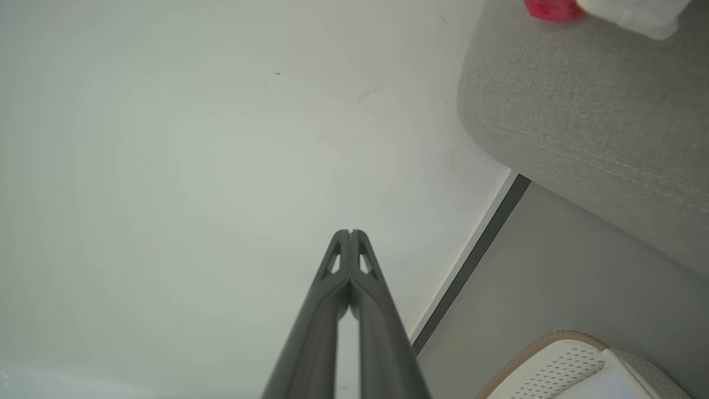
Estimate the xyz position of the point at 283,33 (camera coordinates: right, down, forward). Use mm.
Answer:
(-96, -230, 372)

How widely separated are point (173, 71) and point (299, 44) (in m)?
0.177

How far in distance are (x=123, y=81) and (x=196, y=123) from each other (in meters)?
0.103

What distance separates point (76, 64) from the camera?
0.336m

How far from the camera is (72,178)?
0.390 m

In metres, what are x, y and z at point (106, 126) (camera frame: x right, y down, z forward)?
(-0.346, -0.102, 0.368)

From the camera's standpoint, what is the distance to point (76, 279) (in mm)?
455

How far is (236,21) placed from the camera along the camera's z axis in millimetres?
354

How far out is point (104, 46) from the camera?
0.334 metres

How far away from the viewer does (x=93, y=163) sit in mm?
385

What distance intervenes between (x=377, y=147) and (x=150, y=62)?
1.144 ft

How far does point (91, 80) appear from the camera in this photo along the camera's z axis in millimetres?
346

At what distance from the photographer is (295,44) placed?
38.0cm

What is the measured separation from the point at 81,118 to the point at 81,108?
1.4cm

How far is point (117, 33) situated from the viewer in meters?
0.332

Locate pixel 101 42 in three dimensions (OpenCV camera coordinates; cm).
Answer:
(-32.5, -20.2, 33.2)
